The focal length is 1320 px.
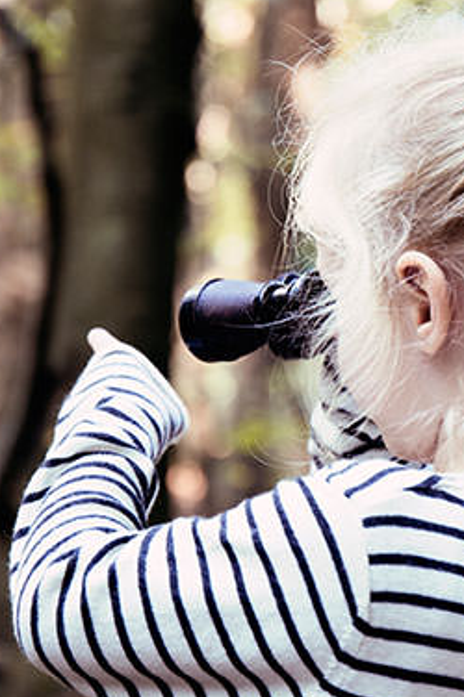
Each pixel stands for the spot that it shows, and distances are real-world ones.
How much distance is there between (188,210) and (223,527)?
3.05 m

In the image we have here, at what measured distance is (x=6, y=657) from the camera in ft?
18.3

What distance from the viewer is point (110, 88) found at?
12.9ft

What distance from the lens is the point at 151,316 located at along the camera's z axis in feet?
13.2

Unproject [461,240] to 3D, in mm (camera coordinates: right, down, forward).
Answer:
(221, -105, 1265)

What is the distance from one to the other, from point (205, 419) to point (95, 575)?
12868mm

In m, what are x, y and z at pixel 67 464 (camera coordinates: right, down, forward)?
(-0.17, 0.12, 1.37)

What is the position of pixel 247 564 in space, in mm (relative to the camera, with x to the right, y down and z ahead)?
(15, 196, 1211)

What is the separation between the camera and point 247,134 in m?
10.2

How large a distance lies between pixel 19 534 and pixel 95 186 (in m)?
2.74

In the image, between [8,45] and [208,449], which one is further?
[208,449]

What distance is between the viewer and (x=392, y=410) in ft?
4.37

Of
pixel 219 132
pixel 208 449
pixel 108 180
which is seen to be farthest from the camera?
pixel 219 132

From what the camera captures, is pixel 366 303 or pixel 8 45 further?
pixel 8 45

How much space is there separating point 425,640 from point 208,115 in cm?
1350

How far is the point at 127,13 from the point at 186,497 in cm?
944

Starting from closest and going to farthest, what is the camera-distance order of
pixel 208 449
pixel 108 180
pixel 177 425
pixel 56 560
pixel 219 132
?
1. pixel 56 560
2. pixel 177 425
3. pixel 108 180
4. pixel 208 449
5. pixel 219 132

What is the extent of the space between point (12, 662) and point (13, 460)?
145 centimetres

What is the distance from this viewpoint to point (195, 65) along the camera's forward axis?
403 cm

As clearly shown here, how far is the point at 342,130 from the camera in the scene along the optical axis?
138 cm

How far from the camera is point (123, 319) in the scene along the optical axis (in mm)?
4031

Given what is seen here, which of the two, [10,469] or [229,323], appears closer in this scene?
[229,323]

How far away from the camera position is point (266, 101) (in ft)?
32.6
